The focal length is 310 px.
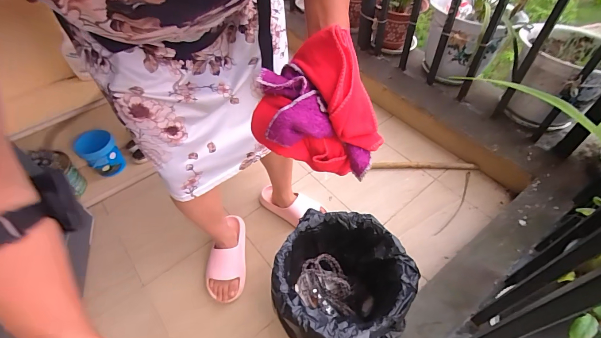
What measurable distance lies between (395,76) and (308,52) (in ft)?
3.051

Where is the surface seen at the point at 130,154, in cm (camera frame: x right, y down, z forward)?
(-61.6, -5.4, 113.3)

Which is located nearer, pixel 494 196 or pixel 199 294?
pixel 199 294

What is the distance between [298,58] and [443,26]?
835 millimetres

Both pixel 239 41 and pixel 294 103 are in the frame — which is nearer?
pixel 294 103

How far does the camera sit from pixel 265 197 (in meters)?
1.008

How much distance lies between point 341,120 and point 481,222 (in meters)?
0.795

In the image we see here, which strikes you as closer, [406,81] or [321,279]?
[321,279]

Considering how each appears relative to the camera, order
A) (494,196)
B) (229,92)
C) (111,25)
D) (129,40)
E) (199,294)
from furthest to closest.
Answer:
(494,196), (199,294), (229,92), (129,40), (111,25)

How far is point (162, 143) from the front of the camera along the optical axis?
1.771 ft

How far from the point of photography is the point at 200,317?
2.663ft

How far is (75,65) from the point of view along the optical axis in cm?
88.1

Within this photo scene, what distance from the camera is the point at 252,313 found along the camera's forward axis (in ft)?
2.730

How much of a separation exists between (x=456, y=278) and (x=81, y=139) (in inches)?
45.82

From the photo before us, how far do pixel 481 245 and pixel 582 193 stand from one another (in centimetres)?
31.3

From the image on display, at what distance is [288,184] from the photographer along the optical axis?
913mm

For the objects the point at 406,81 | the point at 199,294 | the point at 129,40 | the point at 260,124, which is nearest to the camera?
the point at 129,40

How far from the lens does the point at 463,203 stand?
98.5cm

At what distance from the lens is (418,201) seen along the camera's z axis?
3.308ft

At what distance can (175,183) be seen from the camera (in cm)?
60.1

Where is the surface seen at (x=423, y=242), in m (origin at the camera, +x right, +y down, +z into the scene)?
(0.359, 0.213, 0.909)

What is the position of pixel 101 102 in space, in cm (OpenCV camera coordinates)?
(-68.2, -22.6, 106.9)

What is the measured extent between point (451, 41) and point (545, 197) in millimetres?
552
